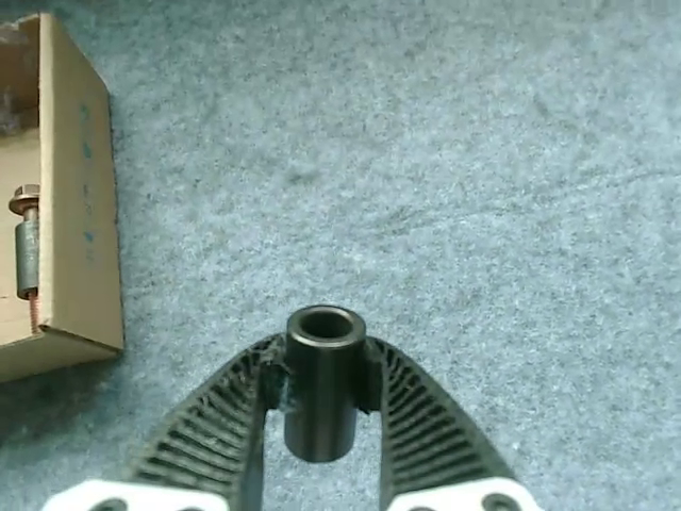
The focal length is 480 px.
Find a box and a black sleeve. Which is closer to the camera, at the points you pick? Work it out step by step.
Box: at (79, 212), depth ~ 20.2 cm
Black sleeve: at (321, 394), depth ~ 11.3 cm
Compare the depths: 11.3 < 20.2
Closer to the camera: black sleeve
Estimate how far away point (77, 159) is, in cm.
21.0
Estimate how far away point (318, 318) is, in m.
0.12
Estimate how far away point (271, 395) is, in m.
0.11
